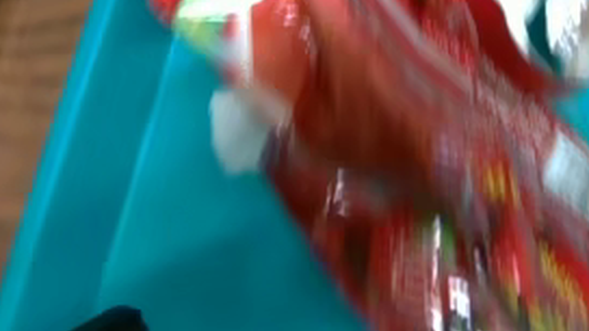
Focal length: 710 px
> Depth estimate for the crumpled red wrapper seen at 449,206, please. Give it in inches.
It's 4.9 inches away.
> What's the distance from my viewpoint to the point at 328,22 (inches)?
The point at 328,22 sits about 4.3 inches away.
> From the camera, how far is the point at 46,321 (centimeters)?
I'd say 18.1 centimeters.
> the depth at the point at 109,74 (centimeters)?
18.4 centimeters from the camera.
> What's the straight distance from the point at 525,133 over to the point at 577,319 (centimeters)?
About 3.6 centimeters, straight-line.
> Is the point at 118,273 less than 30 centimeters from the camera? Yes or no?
Yes
